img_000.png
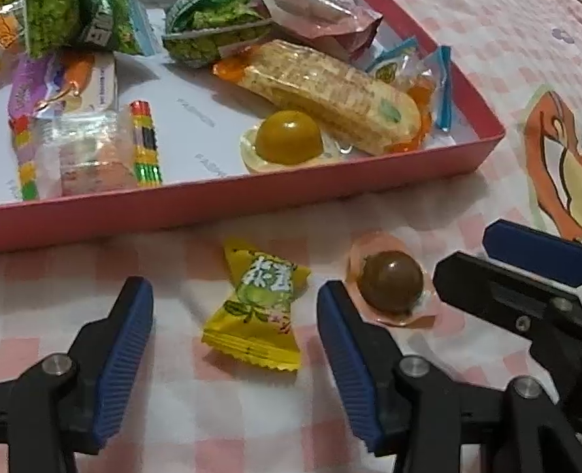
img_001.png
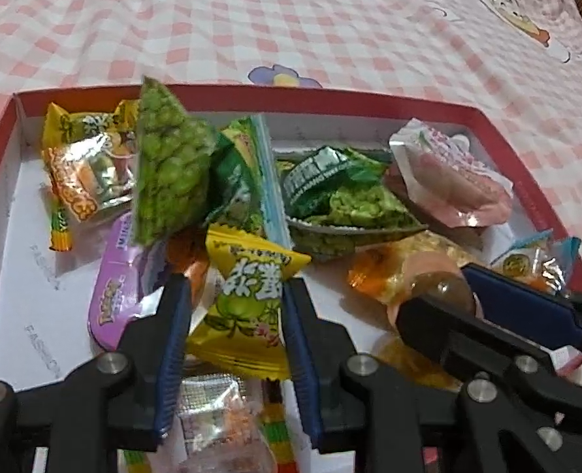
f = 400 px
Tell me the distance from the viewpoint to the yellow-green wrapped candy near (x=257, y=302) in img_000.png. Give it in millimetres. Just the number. 124
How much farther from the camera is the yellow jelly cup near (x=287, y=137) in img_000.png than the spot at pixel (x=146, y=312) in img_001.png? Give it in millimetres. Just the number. 42
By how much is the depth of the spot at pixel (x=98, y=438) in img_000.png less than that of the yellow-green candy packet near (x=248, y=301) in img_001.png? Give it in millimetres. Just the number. 44
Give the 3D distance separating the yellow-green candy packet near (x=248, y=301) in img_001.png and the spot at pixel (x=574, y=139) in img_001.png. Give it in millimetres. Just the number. 420
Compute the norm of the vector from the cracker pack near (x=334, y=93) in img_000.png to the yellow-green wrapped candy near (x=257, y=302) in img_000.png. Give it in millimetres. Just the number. 105
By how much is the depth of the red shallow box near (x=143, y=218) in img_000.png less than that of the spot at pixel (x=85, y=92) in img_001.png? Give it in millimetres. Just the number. 29
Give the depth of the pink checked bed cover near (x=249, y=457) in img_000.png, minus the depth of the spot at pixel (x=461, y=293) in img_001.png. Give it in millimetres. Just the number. -21
